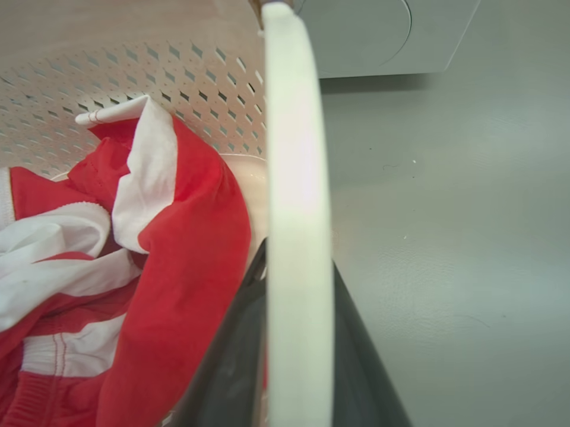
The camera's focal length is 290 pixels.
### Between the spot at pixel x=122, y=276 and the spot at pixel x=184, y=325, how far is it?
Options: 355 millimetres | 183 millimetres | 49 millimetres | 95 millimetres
49 millimetres

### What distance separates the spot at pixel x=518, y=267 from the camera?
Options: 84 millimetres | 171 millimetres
171 millimetres

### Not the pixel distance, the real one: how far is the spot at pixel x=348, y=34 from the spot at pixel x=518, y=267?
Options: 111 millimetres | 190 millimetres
190 millimetres

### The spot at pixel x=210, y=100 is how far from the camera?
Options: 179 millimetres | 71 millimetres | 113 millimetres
179 millimetres

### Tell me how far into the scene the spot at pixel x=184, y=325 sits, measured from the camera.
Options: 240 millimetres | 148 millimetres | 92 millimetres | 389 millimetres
148 millimetres

